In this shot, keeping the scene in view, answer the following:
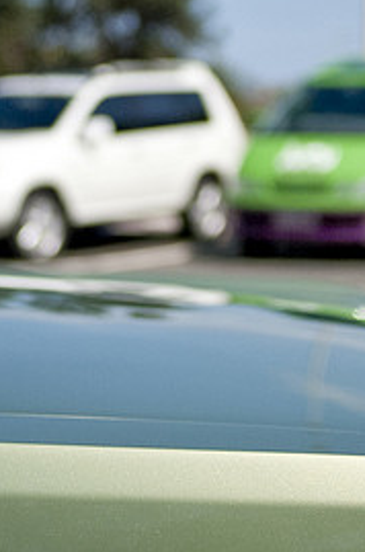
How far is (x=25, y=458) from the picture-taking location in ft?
5.72

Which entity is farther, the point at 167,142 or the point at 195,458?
the point at 167,142

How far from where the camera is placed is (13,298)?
2.69 m

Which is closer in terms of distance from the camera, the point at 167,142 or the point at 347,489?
the point at 347,489

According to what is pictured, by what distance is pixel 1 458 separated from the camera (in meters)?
1.74

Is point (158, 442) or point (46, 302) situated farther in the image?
point (46, 302)

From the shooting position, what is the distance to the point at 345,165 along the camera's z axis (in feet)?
46.4

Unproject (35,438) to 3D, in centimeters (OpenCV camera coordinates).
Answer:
(-17, 18, 179)

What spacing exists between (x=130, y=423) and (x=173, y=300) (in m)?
0.92

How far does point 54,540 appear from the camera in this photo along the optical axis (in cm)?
168

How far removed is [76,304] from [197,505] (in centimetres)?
99

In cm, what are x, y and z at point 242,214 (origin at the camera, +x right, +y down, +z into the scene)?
(56, -57, 1447)

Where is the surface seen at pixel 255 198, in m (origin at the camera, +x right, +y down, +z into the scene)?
(0.66, -0.71, 14.34)

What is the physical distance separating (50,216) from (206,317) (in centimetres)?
1259

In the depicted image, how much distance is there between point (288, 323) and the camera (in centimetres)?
259

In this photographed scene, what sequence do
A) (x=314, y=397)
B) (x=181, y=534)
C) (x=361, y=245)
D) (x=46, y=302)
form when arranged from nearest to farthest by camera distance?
(x=181, y=534) → (x=314, y=397) → (x=46, y=302) → (x=361, y=245)

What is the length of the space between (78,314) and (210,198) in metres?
14.5

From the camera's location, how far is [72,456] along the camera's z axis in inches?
69.0

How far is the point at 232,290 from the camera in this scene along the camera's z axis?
3023 millimetres

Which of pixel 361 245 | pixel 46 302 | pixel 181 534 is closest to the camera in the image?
pixel 181 534

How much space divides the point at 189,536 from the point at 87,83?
1453cm

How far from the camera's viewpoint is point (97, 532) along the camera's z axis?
1692 millimetres

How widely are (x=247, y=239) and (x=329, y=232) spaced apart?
0.88m
